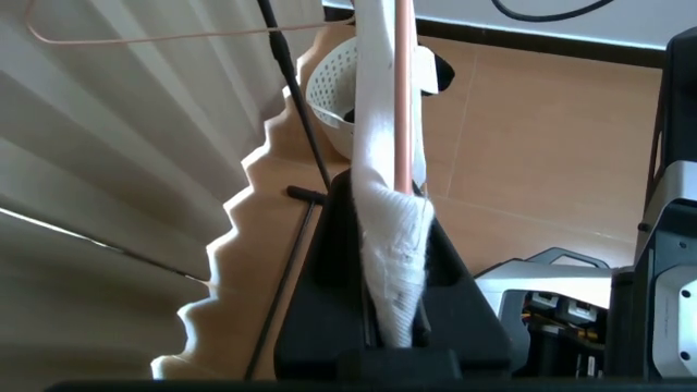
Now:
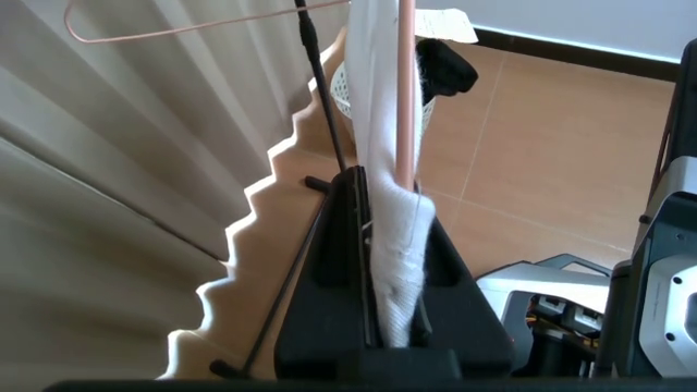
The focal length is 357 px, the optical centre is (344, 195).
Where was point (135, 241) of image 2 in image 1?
[107, 273]
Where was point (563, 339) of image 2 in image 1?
[559, 334]
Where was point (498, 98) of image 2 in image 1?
[474, 92]
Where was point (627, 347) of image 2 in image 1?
[641, 366]
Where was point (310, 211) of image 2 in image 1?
[295, 222]
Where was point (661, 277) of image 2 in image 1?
[669, 290]
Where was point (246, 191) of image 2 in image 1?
[225, 206]
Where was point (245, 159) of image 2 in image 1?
[221, 174]
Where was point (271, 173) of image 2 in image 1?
[248, 184]
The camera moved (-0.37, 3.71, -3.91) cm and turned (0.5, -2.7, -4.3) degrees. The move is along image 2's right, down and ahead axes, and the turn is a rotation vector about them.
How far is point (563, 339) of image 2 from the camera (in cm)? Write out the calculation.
In image 1: (559, 334)
Lens distortion: small
Corrected for the turn = (559, 334) rotated by (-0.5, 2.7, 4.3) degrees = (572, 359)
Parallax in y = 359 - 339 = 20 px
Pixels from centre = 359 - 195 = 164 px
Depth = (focal length * move down - pixels from centre * move ahead) / parallax = (357 * 3.71 - 164 * (-3.91)) / 20 = (1324.47 - (-641.24)) / 20 = 1965.71 / 20 = 98.3 cm
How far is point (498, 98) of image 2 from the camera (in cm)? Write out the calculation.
In image 1: (474, 92)
Lens distortion: small
Corrected for the turn = (474, 92) rotated by (-0.5, 2.7, 4.3) degrees = (500, 104)
Parallax in y = 104 - 98 = 6 px, too small to triangulate
Depth ≈ 157.8 cm
